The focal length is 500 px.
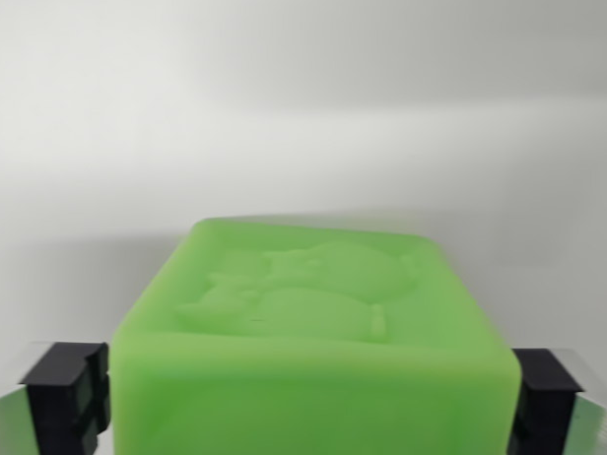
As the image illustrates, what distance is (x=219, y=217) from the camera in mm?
106

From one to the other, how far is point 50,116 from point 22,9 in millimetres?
20

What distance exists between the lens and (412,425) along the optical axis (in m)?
0.07

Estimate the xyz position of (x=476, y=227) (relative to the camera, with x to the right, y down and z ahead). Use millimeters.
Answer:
(37, 0, 107)

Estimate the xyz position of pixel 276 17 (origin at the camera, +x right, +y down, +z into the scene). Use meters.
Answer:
(-0.005, -0.040, 0.095)

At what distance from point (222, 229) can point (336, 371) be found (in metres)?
0.04

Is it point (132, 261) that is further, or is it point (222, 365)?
point (132, 261)

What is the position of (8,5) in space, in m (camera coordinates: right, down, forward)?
(-0.055, -0.042, 0.095)

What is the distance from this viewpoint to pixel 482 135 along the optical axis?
0.10 meters

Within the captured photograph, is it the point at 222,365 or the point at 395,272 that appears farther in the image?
the point at 395,272

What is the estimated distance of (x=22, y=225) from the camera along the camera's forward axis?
0.353 ft

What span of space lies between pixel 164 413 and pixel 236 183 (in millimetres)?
50

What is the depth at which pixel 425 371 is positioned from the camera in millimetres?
68

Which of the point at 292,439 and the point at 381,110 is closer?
the point at 292,439

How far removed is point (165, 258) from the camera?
109mm

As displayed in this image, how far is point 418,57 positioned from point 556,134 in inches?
1.27

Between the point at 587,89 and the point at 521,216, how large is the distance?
0.03 m

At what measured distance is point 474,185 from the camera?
104mm

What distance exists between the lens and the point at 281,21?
9.5cm

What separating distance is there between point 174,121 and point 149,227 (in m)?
0.02

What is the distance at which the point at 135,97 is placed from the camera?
0.326ft
